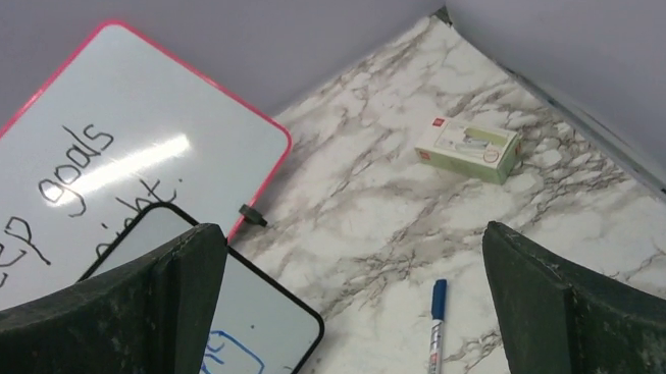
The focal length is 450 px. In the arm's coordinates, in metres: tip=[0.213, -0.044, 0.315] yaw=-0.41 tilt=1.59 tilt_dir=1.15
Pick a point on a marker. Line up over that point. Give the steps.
Marker: at (440, 290)
Where the gripper would land: below the picture
Error right in the picture ≈ -0.046 m
Error up in the picture ≈ 0.121 m
Picture right, in the arm's axes = (cos(yaw), sin(yaw)) = (cos(-0.41), sin(-0.41)) = (0.917, -0.399)
Picture up, in the arm's axes = (-sin(yaw), cos(yaw)) = (0.399, 0.917)
Move = error right × picture right + error up × picture up = -0.046 × (0.917, -0.399) + 0.121 × (0.399, 0.917) = (0.006, 0.129) m
New position = tip + move = (0.213, -0.044) + (0.006, 0.129) = (0.219, 0.085) m
Distance to move = √(0.006² + 0.129²) = 0.129 m
Lined up to begin with (within 0.02 m)? 0.129 ≥ 0.02, so no
